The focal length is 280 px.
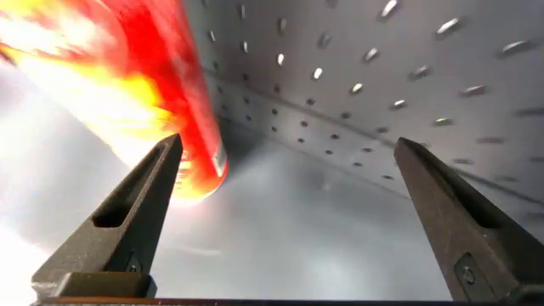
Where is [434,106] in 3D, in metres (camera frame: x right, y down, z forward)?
(0.098, -0.026, 0.166)

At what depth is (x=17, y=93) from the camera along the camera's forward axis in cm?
32.1

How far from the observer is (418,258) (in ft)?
0.755

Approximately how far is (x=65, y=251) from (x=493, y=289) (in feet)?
0.347

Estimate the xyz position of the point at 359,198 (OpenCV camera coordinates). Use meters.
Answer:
(0.080, 0.043, 0.252)

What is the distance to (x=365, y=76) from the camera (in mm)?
170

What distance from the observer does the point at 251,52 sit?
0.193 metres

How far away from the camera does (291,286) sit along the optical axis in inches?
8.57

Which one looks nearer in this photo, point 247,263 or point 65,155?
point 247,263

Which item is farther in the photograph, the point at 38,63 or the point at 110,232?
the point at 38,63

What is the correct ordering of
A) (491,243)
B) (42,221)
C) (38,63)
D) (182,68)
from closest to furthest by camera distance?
1. (491,243)
2. (38,63)
3. (182,68)
4. (42,221)

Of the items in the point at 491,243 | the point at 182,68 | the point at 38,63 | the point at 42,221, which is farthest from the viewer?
the point at 42,221

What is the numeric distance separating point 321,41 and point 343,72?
2.5cm

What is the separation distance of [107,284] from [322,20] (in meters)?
0.151

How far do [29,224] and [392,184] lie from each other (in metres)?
0.320

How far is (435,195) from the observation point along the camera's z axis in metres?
0.091

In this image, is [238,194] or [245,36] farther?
[238,194]

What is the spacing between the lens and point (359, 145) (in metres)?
0.226

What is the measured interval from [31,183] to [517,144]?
38.5cm

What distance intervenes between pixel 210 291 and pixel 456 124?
20.8cm

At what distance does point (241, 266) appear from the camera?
22.5 centimetres

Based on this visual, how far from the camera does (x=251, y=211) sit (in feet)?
0.810

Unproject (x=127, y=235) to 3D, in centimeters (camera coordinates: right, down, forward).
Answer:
(-3.8, 2.3, 7.3)
